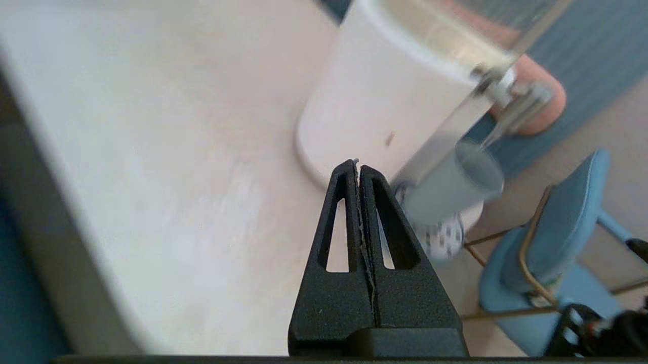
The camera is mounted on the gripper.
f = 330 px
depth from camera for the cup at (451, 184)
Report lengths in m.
Roughly 0.400m from the viewpoint.
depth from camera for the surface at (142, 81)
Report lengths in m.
Roughly 0.501m from the viewpoint.
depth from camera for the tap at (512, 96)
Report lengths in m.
Roughly 0.352m from the viewpoint.
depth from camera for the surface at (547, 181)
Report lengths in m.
Roughly 1.260m from the viewpoint.
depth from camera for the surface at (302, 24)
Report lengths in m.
Roughly 0.781m from the viewpoint.
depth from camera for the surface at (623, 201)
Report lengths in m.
Roughly 1.122m from the viewpoint.
